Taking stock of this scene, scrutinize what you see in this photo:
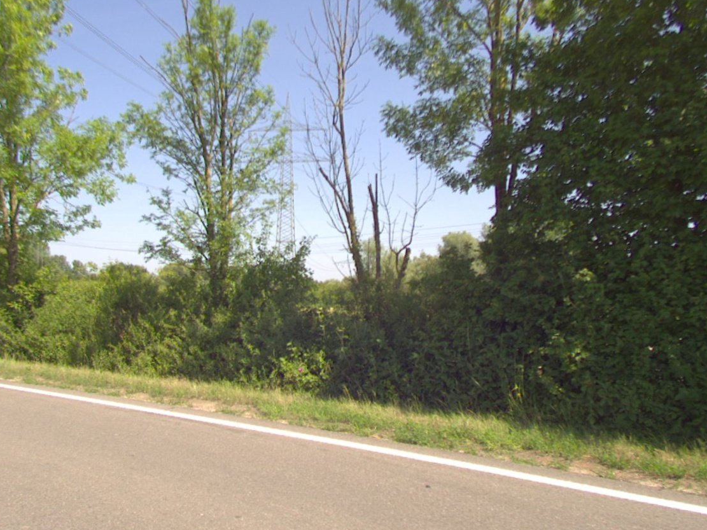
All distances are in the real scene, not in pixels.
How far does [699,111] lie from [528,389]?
324cm

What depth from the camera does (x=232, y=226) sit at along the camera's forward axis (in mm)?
10648

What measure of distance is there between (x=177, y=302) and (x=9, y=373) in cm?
393

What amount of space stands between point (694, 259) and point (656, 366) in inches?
49.3

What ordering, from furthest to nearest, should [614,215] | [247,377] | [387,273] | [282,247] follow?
[282,247]
[387,273]
[247,377]
[614,215]

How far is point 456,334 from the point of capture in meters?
8.51

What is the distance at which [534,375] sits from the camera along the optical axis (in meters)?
7.11

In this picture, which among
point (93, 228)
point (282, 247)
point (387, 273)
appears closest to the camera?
point (387, 273)

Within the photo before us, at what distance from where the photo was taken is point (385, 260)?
34.3ft

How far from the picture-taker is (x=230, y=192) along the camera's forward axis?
12.6 m

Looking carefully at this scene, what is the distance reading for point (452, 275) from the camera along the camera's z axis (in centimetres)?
855

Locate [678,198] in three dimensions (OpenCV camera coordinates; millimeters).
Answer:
(3274, -648, 6792)

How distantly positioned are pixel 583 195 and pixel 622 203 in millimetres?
526

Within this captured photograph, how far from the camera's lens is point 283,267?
11.1 m

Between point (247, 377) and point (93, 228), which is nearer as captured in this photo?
point (247, 377)

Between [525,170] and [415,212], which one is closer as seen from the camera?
[525,170]

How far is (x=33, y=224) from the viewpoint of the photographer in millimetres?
13861

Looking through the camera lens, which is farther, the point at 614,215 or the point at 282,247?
the point at 282,247

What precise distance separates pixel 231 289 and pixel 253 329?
121cm

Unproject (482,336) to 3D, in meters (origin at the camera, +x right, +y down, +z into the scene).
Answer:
(1.48, 0.81, 7.49)

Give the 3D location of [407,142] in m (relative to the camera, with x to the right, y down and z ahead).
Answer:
(0.71, -1.59, 8.68)

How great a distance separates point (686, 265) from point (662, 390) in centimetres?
120

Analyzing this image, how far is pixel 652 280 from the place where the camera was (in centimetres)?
673
